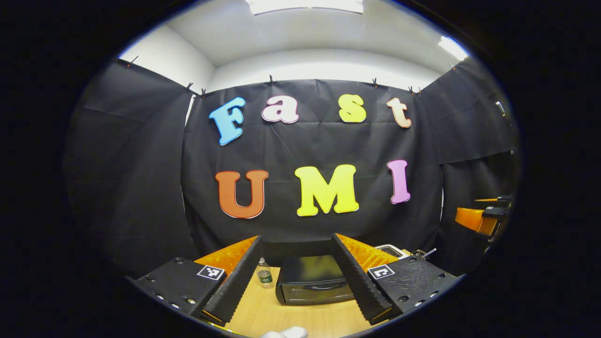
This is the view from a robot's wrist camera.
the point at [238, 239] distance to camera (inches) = 25.8
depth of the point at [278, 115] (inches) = 31.5
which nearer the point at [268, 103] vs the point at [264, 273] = point at [264, 273]
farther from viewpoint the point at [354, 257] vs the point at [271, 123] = point at [271, 123]
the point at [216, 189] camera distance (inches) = 28.1
